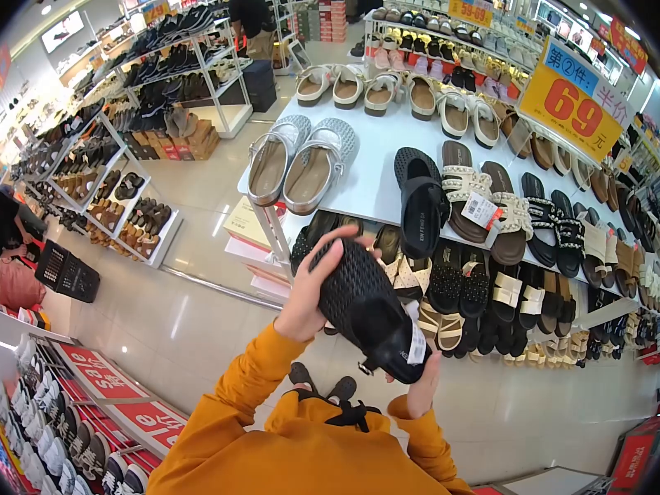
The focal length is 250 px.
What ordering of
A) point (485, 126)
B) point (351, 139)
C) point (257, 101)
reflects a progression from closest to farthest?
1. point (351, 139)
2. point (485, 126)
3. point (257, 101)

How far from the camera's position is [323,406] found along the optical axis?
590 millimetres

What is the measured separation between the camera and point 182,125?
181.6 cm

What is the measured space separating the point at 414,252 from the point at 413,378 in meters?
0.182

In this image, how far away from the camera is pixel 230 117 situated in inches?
84.57

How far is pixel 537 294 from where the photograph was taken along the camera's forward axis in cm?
58.2

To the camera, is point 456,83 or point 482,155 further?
point 456,83

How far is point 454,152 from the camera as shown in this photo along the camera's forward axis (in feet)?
1.526

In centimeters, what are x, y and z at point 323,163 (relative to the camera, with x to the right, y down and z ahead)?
(-1.1, -15.2, 44.6)

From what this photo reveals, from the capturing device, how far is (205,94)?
180.6 cm

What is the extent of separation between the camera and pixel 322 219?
741 millimetres

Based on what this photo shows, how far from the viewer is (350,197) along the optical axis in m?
0.431

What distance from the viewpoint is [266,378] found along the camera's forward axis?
12.77 inches

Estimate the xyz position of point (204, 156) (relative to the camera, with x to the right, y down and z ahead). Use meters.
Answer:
(-1.195, -0.888, 2.111)

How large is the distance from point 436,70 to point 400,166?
1.454 m

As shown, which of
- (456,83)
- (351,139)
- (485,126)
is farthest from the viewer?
(456,83)

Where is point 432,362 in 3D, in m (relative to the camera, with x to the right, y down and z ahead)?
(0.137, 0.150, 0.293)

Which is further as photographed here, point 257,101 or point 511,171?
point 257,101

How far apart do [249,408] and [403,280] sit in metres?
0.478

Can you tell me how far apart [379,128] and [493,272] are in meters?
0.549

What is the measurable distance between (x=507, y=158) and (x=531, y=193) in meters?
0.127

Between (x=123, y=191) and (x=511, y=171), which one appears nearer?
(x=511, y=171)

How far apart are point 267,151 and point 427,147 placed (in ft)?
1.098
